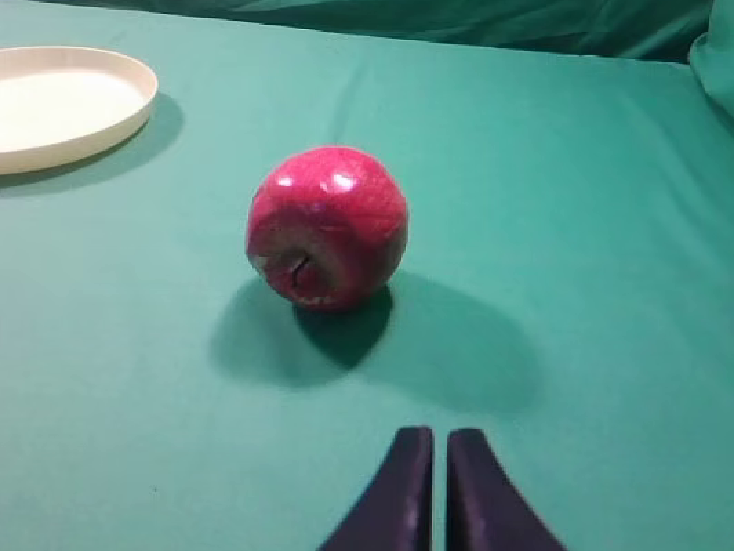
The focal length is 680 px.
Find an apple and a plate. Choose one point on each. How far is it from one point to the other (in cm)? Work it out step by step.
Apple: at (327, 234), depth ≈ 30.0 cm
Plate: at (69, 102), depth ≈ 51.1 cm
Gap in the image plane ≈ 25.1 cm
Depth gap = 51.1 - 30.0 = 21.1 cm
Straight-line distance = sqrt(gap in the image plane^2 + depth gap^2) = sqrt(25.1^2 + 21.1^2) = 32.8 cm
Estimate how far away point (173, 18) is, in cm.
67.8
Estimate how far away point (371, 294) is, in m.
0.331
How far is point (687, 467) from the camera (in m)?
0.287
